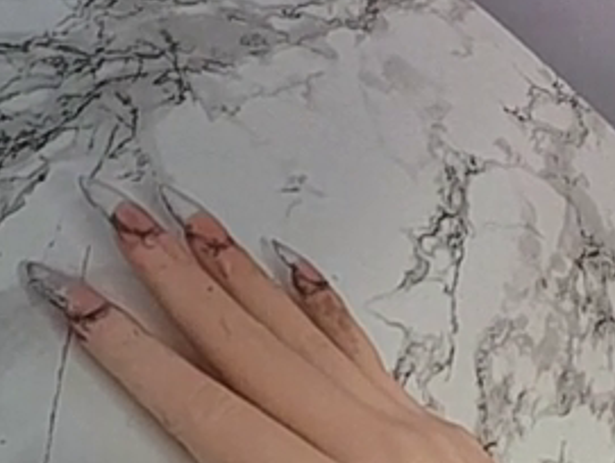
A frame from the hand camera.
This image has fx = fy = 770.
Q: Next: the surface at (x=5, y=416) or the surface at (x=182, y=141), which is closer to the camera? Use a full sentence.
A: Of the surface at (x=5, y=416) and the surface at (x=182, y=141), the camera is closer to the surface at (x=5, y=416).
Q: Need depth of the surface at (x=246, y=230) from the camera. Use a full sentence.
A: The surface at (x=246, y=230) has a depth from the camera of 235 millimeters.
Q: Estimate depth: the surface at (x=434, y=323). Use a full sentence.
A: The depth of the surface at (x=434, y=323) is 257 millimeters.
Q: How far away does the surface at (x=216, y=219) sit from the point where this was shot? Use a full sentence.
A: The distance between the camera and the surface at (x=216, y=219) comes out to 230 millimeters.
